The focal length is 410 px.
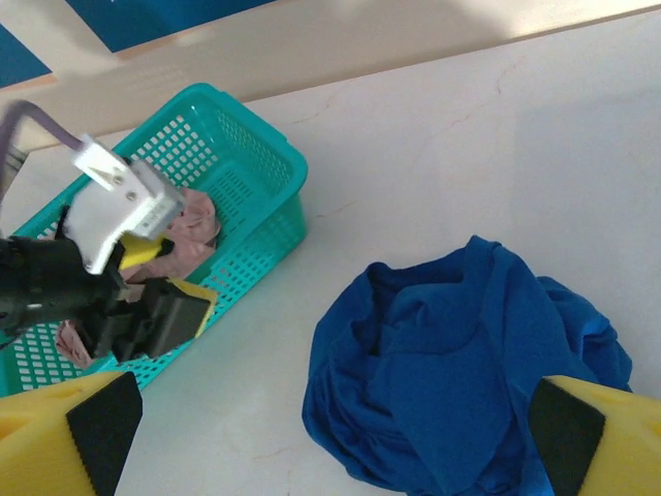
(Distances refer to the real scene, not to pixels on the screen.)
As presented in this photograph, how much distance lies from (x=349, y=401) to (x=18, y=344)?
0.368 metres

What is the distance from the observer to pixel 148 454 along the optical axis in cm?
39.8

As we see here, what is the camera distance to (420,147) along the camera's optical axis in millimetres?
466

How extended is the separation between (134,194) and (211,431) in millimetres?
247

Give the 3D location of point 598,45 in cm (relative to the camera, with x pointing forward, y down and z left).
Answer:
(44.8, -22.6, -30.1)

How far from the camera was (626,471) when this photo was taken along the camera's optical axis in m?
0.065

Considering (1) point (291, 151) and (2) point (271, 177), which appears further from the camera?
(2) point (271, 177)

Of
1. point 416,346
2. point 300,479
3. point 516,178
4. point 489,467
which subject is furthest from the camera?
point 516,178

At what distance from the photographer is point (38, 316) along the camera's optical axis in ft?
0.832

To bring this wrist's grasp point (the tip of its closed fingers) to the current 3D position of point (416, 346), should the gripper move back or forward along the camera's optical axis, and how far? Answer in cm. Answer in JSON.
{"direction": "forward", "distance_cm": 17.9}

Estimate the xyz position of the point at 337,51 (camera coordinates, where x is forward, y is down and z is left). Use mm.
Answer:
(541, -263, -12)

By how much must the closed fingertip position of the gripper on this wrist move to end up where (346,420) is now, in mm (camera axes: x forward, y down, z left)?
(220, 100, -13)

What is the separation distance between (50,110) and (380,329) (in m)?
0.707

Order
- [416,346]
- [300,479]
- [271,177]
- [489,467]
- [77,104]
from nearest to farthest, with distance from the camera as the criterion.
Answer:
[489,467] < [416,346] < [300,479] < [271,177] < [77,104]

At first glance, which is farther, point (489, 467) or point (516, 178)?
point (516, 178)

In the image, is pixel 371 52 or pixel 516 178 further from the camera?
pixel 371 52

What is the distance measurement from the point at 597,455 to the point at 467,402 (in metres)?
0.186

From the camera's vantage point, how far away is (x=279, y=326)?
417 millimetres

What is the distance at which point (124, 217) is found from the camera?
10.10 inches

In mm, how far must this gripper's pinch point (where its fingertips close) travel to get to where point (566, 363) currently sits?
185

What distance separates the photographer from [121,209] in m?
0.258

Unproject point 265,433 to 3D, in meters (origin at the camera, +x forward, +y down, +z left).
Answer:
(0.368, 0.169, 0.057)

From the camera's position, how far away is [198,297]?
0.306m

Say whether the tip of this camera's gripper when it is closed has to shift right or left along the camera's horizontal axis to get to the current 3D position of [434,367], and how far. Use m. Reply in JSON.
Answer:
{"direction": "right", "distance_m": 0.067}

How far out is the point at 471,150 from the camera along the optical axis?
44.0cm

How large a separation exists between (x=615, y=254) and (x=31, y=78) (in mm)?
823

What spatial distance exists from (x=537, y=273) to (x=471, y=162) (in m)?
0.141
